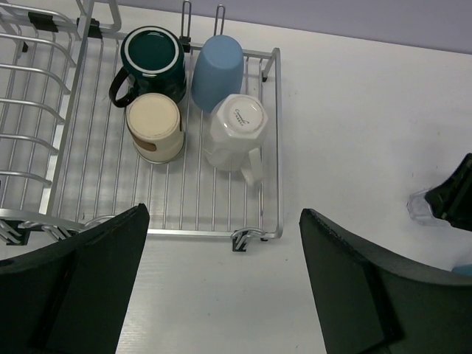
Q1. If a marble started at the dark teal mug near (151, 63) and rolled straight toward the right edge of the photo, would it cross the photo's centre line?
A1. yes

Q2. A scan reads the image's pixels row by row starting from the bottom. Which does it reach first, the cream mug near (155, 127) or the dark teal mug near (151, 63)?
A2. the cream mug

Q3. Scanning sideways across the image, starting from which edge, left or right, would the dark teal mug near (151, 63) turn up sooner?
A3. left

